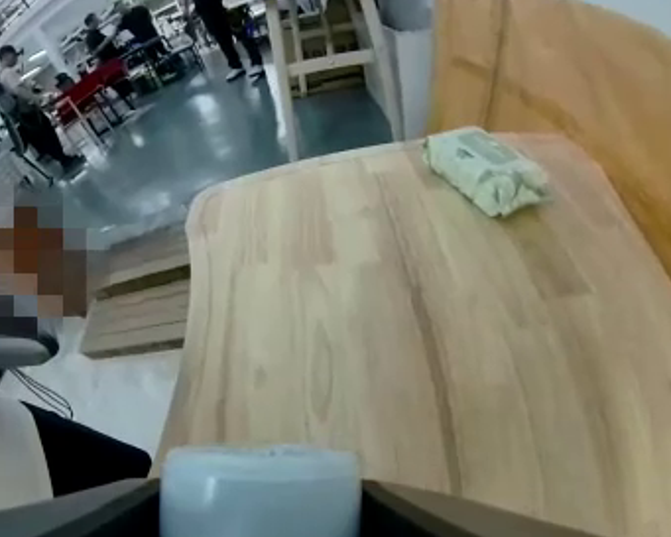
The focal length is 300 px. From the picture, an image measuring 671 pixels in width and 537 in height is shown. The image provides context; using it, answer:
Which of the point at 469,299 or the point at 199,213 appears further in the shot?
the point at 199,213

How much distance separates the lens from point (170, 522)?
0.046 metres

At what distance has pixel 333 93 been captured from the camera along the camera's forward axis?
7.264 ft

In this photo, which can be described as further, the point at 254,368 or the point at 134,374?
the point at 134,374

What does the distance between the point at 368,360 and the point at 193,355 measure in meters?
0.217

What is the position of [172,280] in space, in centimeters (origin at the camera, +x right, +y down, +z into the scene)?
(-81.7, 3.2, 136.1)

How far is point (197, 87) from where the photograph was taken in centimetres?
349.2

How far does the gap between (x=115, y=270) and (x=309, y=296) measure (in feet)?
5.159

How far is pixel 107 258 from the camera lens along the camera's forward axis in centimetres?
149.0

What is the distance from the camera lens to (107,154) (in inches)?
110.43

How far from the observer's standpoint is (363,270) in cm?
39.1

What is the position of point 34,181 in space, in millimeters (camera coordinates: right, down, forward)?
(-3374, -1274, 2429)

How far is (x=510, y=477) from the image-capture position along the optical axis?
217 mm

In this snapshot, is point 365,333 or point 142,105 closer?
point 365,333

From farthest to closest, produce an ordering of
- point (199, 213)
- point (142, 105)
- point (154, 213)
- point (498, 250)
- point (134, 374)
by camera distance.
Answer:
point (142, 105)
point (154, 213)
point (134, 374)
point (199, 213)
point (498, 250)

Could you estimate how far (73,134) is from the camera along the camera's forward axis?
2886 mm

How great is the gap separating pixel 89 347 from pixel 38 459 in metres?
1.384

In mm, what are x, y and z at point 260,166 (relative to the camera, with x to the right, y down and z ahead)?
(-434, -640, 1799)

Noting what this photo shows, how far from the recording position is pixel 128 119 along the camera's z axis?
3.443 metres

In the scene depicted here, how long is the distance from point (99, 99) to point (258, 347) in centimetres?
471.8

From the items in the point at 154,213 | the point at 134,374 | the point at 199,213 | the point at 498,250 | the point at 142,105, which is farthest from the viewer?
the point at 142,105

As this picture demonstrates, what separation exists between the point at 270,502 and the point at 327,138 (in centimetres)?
188.5

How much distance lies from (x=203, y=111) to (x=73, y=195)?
1.580 metres
